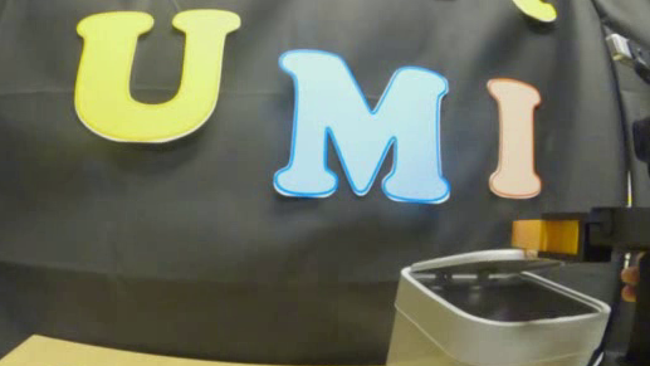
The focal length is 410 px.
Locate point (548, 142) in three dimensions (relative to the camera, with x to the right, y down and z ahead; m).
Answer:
(0.563, -0.126, 0.888)

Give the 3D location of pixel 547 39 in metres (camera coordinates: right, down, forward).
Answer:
(0.610, -0.438, 0.890)

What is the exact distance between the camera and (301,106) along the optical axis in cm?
74.1

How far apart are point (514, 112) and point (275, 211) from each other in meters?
0.60

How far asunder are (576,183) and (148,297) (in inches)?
42.04

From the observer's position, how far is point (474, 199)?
2.723 feet

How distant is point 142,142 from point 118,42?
242 millimetres

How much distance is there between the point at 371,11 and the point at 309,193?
18.07 inches

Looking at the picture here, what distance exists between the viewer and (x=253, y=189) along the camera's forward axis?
728 mm

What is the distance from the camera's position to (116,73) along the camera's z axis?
668 millimetres

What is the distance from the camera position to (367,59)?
78.7cm

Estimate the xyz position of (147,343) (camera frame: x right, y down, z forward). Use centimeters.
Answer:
(-34.5, 36.5, 68.3)

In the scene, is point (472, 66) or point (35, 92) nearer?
point (35, 92)

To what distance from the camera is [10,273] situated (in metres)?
0.61

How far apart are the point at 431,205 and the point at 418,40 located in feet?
1.31

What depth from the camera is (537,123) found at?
0.88 meters

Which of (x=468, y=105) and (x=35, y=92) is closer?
(x=35, y=92)

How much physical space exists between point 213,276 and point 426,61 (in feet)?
2.19

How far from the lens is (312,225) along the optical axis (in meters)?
0.75

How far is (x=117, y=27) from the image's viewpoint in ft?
2.18
